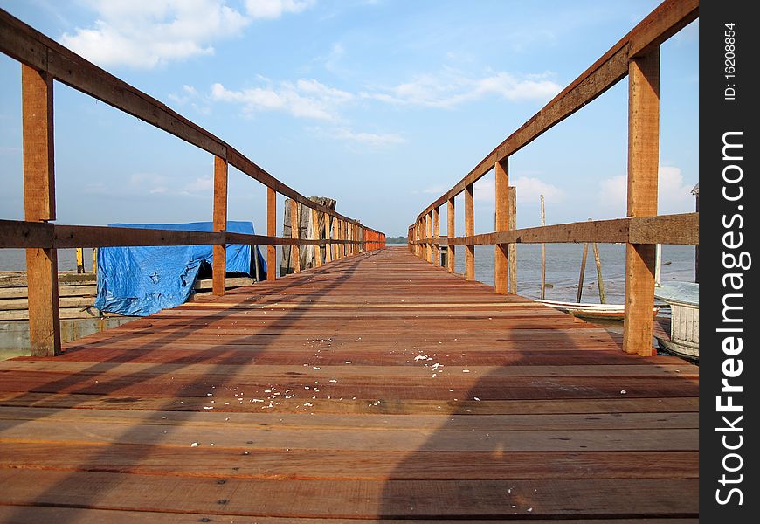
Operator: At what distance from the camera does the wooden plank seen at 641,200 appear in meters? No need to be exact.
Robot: 2.2 meters
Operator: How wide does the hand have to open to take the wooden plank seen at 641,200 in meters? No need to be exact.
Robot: 0.1 meters
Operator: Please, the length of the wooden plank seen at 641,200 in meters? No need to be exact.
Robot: 1.0 meters
